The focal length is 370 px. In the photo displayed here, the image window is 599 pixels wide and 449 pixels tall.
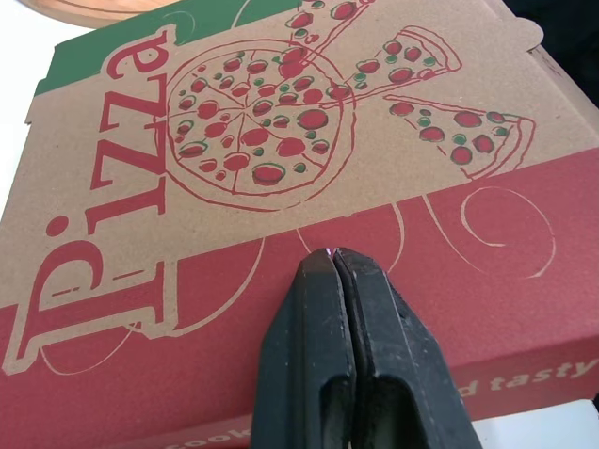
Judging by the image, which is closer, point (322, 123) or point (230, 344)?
point (230, 344)

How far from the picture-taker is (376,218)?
108 millimetres

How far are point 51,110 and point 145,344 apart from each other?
0.437 feet

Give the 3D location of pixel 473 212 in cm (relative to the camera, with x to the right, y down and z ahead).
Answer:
(4.8, -0.3, 10.1)

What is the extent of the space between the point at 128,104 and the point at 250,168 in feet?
0.246

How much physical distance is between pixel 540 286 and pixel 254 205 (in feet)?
0.265

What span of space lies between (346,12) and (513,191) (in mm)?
108

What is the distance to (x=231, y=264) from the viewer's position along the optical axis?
10.9 cm

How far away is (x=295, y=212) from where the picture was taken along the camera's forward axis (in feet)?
0.375

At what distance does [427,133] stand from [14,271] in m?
0.146

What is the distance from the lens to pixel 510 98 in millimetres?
117

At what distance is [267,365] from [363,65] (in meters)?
0.118

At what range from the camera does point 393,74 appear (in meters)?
0.134

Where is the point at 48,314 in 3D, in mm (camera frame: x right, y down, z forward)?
(-78, 28, 114)

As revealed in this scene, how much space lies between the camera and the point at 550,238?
93 millimetres

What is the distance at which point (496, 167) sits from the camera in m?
0.107

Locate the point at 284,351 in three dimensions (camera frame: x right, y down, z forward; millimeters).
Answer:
(-2, 22, 64)

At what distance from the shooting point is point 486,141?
11.2 cm

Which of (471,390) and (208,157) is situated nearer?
(471,390)

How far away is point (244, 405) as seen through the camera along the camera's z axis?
0.292 ft
